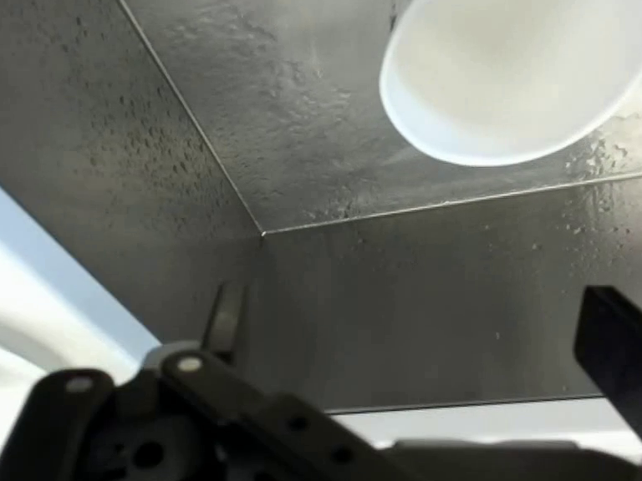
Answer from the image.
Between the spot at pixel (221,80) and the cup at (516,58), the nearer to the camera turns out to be the cup at (516,58).
